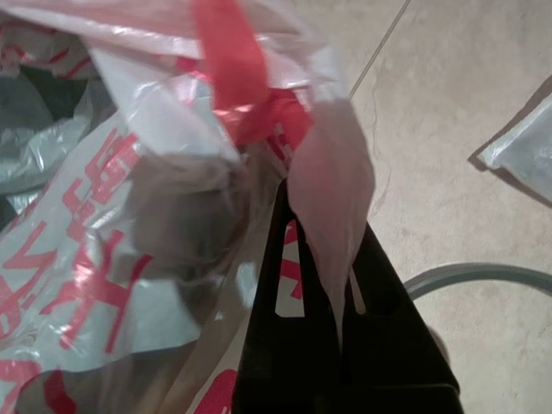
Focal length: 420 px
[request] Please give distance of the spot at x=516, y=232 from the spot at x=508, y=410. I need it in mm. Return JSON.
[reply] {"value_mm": 139}
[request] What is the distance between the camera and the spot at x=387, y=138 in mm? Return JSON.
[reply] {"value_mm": 352}
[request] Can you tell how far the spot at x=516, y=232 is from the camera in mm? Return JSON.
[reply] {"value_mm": 337}
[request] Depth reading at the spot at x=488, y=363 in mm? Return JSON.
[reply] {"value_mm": 329}
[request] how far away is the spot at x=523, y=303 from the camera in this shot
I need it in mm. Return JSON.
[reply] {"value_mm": 331}
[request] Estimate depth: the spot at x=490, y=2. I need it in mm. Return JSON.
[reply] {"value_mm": 356}
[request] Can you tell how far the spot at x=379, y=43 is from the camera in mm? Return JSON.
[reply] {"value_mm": 360}
